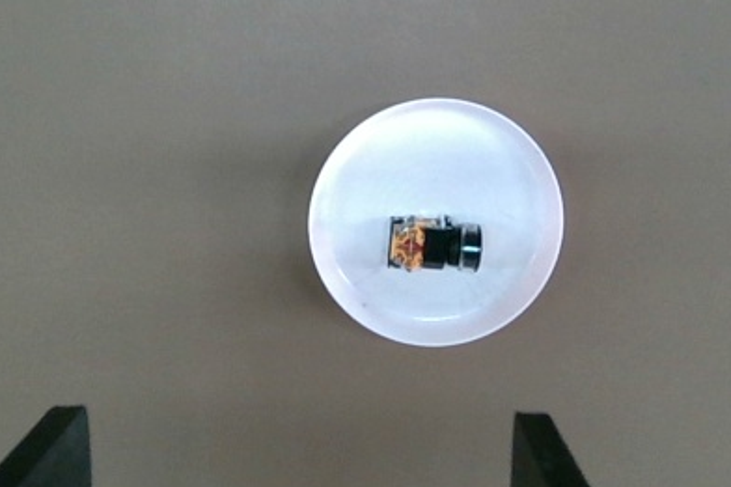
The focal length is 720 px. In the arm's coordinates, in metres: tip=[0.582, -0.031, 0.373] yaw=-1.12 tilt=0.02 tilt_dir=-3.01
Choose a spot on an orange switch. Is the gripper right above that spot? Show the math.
Orange switch: pixel (433, 245)
Spot straight below the gripper: (339, 178)
Offset right in the image ≈ 0.066 m
Offset up in the image ≈ -0.044 m
Image right, in the arm's axes = (cos(yaw), sin(yaw)) = (cos(-1.12), sin(-1.12)) = (0.436, -0.900)
Image up, in the arm's axes = (-sin(yaw), cos(yaw)) = (0.900, 0.436)
Move = offset right × image right + offset up × image up = 0.066 × (0.436, -0.900) + (-0.044) × (0.900, 0.436) = (-0.011, -0.079) m
New position = tip + move = (0.582, -0.031) + (-0.011, -0.079) = (0.571, -0.110) m
Distance to move = √((-0.011)² + (-0.079)²) = 0.080 m
Lined up (within 0.02 m)? 0.080 ≥ 0.02, so no
